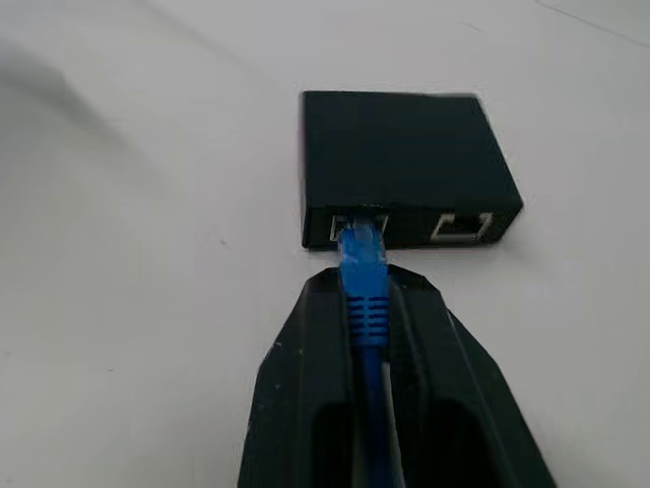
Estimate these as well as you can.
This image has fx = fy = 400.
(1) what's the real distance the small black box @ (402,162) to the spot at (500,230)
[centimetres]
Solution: I'd say 3.3 cm.
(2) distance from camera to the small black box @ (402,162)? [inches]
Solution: The depth is 4.3 in.
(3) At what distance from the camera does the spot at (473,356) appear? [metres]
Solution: Roughly 0.065 m.
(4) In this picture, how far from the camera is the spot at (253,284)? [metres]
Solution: Around 0.107 m.
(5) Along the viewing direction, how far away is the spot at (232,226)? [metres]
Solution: Close to 0.118 m.
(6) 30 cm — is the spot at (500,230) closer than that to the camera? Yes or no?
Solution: Yes
